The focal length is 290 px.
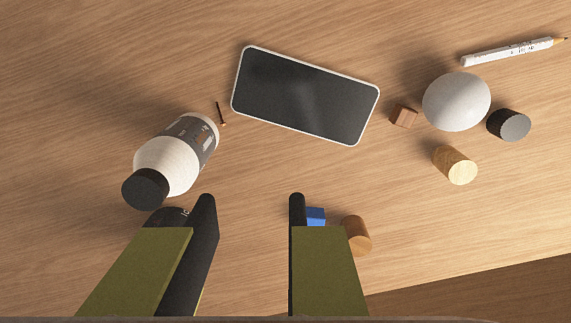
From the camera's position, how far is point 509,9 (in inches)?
10.60

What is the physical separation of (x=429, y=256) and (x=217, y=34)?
382 millimetres

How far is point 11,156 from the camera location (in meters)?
0.344

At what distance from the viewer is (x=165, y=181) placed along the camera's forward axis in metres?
0.217

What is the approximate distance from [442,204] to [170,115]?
1.119 ft

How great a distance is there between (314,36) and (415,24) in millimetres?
97

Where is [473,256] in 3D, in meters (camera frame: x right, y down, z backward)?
(0.256, 0.130, -0.393)

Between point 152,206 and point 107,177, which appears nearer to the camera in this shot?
point 152,206

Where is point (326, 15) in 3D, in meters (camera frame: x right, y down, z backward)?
(0.039, -0.139, -0.274)

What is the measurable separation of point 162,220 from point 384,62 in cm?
30.0

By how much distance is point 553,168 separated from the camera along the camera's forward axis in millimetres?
336

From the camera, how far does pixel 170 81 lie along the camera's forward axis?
303mm

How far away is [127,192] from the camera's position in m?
0.209

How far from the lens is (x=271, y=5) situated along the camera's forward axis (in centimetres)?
27.2

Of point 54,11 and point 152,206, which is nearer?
point 152,206

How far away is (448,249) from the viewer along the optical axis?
1.276ft

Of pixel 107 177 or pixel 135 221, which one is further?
pixel 135 221
